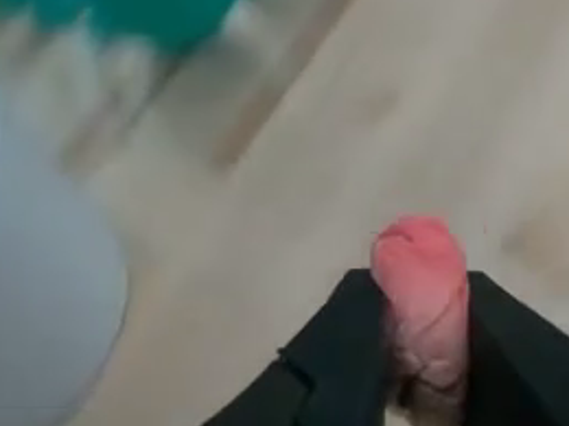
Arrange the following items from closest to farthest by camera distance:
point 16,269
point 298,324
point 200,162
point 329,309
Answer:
1. point 329,309
2. point 16,269
3. point 298,324
4. point 200,162

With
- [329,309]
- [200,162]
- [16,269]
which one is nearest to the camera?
[329,309]

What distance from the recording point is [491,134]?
22.3 cm

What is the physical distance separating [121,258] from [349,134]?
83 millimetres

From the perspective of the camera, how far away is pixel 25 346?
0.185 metres

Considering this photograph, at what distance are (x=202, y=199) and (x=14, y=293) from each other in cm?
7.4

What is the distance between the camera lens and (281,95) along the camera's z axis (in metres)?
0.249

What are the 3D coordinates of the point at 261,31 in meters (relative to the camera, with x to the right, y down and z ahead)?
(-0.008, -0.069, 0.266)

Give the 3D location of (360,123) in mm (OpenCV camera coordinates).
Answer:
(26, -30, 236)

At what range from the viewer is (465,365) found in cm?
8.8

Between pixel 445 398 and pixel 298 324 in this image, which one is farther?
pixel 298 324

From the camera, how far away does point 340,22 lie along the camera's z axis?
0.260m

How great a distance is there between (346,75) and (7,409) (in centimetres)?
14.7

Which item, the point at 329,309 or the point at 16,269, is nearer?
the point at 329,309

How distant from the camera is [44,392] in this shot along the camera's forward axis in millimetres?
199

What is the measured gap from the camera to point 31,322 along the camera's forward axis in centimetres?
18.5

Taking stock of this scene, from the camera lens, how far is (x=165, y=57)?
27.1cm

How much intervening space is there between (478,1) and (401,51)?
3.6 centimetres

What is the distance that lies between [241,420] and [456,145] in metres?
0.175

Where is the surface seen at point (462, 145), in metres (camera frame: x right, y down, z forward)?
(0.057, -0.022, 0.223)

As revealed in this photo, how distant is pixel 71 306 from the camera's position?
0.646 feet

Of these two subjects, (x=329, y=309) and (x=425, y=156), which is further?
(x=425, y=156)
